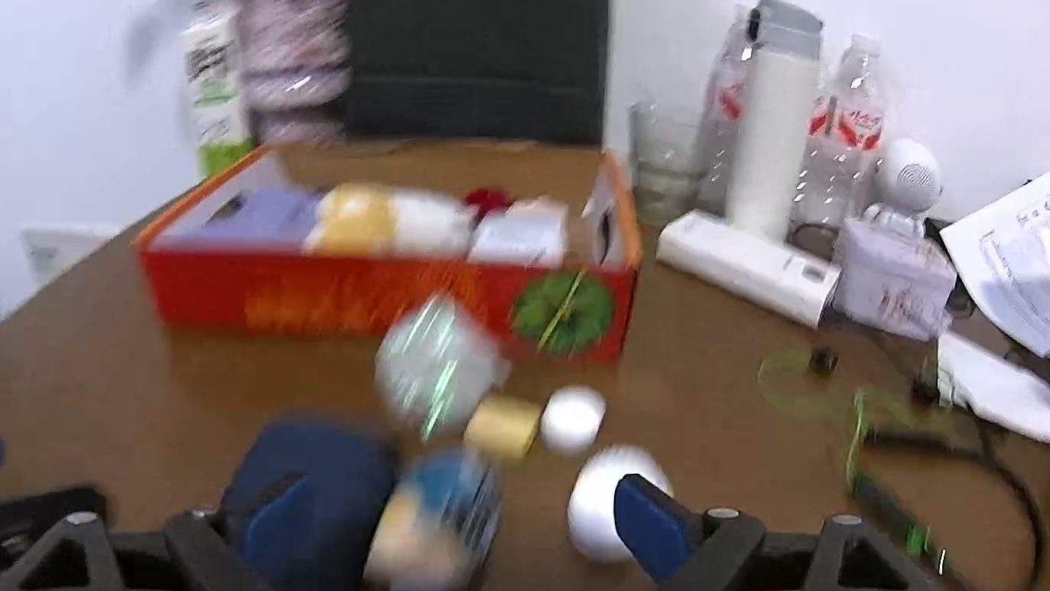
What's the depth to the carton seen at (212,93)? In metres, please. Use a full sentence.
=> The carton seen at (212,93) is at a depth of 0.58 m.
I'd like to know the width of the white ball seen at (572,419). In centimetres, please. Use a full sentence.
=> Edge to edge, the white ball seen at (572,419) spans 3 cm.
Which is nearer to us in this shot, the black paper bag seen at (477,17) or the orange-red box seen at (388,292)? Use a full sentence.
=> Of the two, the black paper bag seen at (477,17) and the orange-red box seen at (388,292), the one nearest the camera is the orange-red box.
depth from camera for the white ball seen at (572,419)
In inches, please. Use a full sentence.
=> The white ball seen at (572,419) has a depth from the camera of 11 in.
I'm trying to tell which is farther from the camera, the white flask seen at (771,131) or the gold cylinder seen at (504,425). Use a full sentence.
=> Of the white flask seen at (771,131) and the gold cylinder seen at (504,425), the one sitting further away is the white flask.
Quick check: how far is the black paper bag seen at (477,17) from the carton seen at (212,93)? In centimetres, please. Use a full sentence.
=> A straight line from the black paper bag seen at (477,17) to the carton seen at (212,93) would be 34 cm long.
